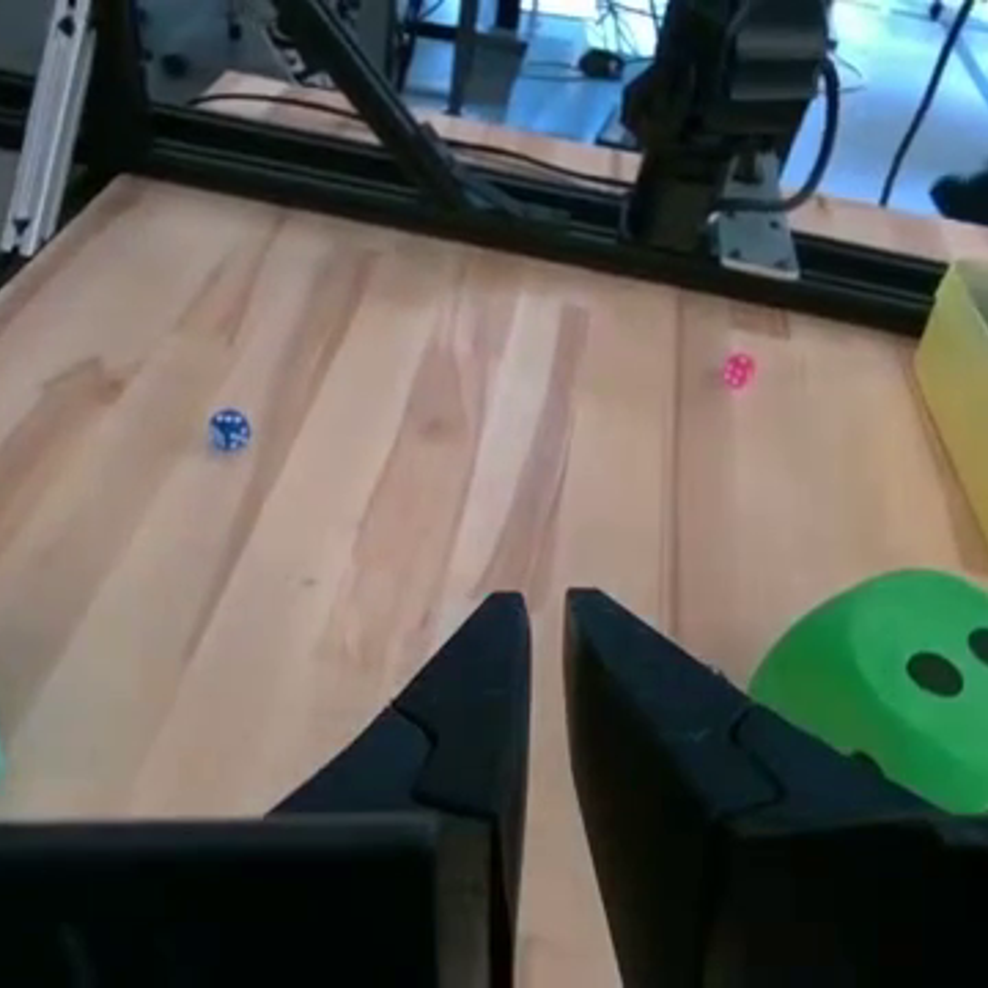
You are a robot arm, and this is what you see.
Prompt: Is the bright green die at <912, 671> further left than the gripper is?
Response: no

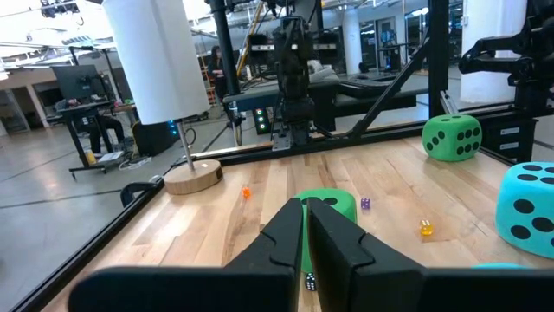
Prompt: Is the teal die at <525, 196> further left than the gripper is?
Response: no

